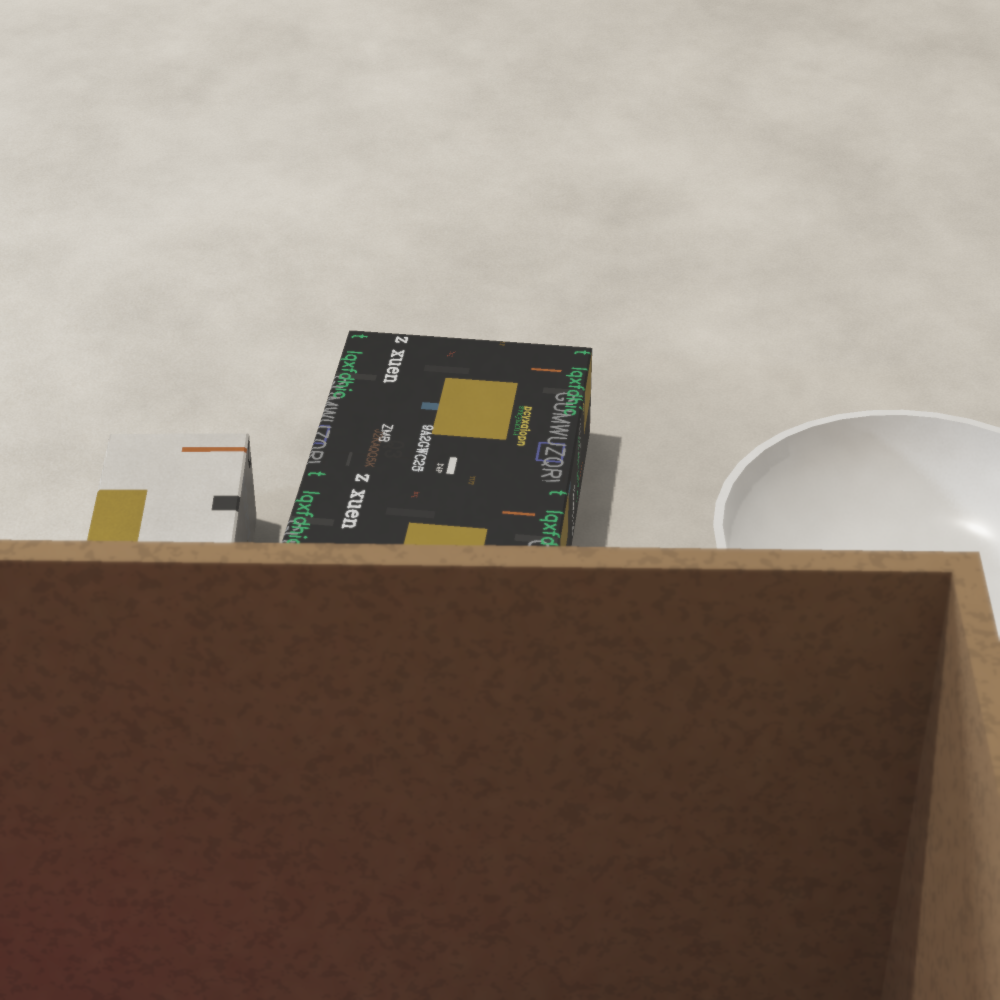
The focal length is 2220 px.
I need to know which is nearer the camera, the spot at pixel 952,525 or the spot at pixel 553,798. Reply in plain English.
It's the spot at pixel 553,798.

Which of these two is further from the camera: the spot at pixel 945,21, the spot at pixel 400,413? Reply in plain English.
The spot at pixel 945,21, I'd say.

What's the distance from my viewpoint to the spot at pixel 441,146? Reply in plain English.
It's 967 mm away.

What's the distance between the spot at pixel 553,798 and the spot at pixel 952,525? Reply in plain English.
~341 mm

